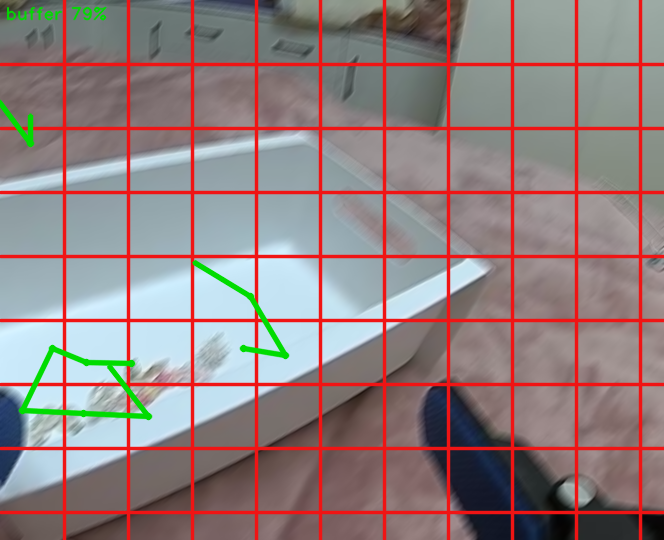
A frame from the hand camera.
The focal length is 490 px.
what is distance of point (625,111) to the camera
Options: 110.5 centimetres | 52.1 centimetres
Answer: 110.5 centimetres
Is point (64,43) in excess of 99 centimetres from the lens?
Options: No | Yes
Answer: Yes
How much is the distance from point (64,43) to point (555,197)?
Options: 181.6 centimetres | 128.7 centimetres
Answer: 181.6 centimetres
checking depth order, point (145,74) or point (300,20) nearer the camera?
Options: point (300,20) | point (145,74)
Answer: point (145,74)
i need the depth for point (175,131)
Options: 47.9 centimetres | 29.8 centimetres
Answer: 47.9 centimetres
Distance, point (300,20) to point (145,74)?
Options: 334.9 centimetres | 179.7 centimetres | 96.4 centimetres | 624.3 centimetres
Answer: 96.4 centimetres
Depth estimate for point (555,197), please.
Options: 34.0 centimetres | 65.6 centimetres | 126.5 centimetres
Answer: 65.6 centimetres
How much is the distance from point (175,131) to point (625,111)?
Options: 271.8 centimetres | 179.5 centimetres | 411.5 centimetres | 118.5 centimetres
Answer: 118.5 centimetres
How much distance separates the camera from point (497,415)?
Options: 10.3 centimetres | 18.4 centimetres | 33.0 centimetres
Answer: 33.0 centimetres
